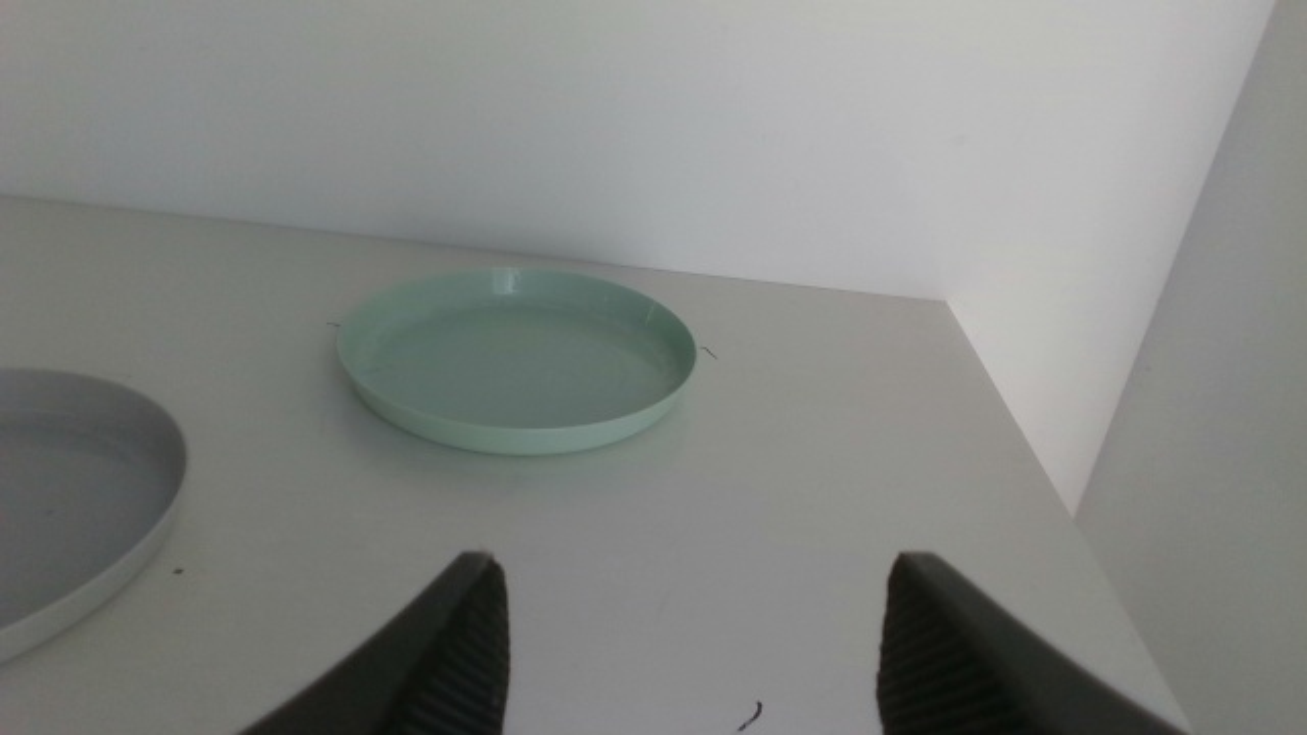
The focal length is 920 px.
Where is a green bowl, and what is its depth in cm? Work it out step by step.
Position in the image: (521, 364)
Endpoints: (337, 348), (692, 374)
Size in pixels = √((692 − 337)² + (374 − 348)²) = 356 px
Real size ≈ 17.9 cm
Distance from the camera = focal length × real size / size in pixels = 920 × 17.9 / 356 = 46.3 cm
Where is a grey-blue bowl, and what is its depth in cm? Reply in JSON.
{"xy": [62, 513], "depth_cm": 35.4}
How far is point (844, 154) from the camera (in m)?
0.603
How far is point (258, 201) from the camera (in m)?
0.637
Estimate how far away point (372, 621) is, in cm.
32.3
